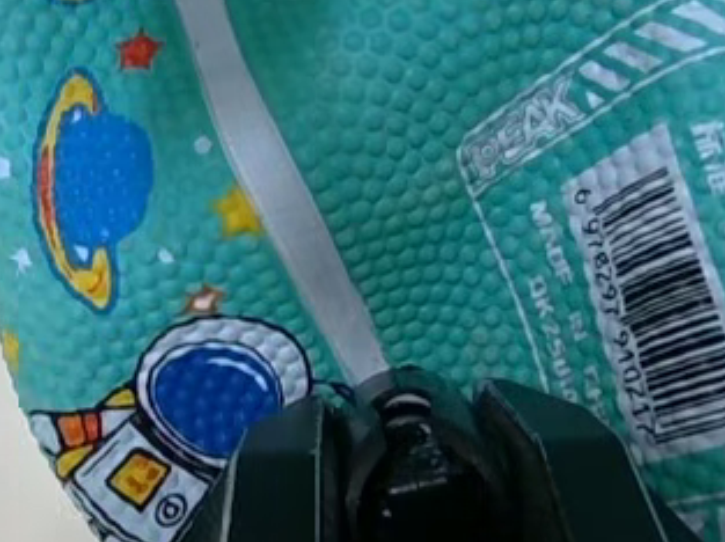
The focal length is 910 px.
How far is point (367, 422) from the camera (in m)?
0.091
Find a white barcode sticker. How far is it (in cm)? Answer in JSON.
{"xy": [689, 383], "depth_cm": 8.8}
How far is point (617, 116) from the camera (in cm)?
9.3
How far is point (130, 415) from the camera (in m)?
0.106
